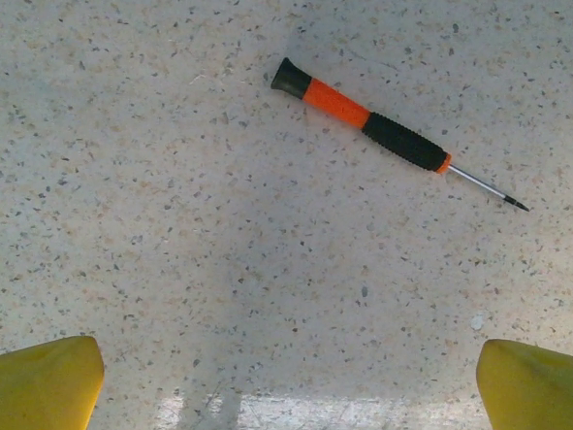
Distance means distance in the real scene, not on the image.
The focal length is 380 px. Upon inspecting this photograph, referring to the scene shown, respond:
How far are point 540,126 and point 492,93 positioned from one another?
0.031m

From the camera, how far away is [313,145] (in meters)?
0.191

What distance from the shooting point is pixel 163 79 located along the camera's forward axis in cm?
18.5

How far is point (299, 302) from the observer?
19.5 cm

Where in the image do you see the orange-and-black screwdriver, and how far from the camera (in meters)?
(366,127), 0.181 meters

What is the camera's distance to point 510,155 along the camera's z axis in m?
0.196

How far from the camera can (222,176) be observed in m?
0.189

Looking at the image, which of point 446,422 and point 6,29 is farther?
point 446,422

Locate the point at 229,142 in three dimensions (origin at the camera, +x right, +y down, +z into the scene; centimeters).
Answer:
(-2.9, -3.6, 18.8)

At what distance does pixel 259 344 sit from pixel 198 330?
3.2 centimetres

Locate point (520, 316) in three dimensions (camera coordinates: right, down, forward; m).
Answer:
(0.126, 0.055, 0.201)

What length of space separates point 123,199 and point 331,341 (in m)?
0.128

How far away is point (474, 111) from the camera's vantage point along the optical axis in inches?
7.63

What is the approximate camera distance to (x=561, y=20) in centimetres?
19.3

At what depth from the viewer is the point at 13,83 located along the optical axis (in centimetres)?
18.1

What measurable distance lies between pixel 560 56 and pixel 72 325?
0.937ft
